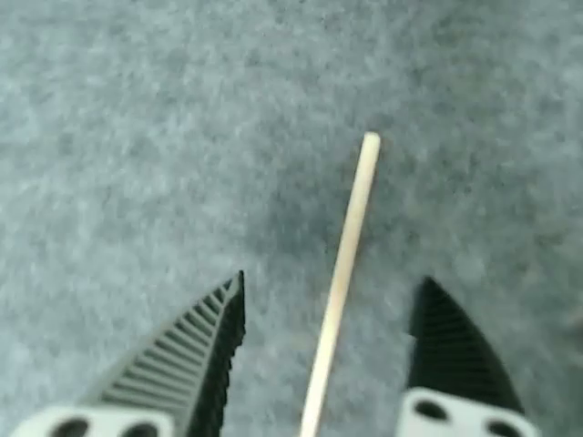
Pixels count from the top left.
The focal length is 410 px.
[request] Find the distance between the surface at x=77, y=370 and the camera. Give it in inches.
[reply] The depth is 6in.
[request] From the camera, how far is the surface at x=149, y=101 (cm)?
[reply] It's roughly 15cm from the lens.
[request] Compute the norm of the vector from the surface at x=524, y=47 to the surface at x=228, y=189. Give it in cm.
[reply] About 11cm, straight-line.
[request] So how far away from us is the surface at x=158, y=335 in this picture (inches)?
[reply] That's 4in.
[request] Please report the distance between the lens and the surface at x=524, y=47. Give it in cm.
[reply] I'd estimate 14cm.
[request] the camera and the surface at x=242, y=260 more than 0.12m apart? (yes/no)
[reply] Yes.
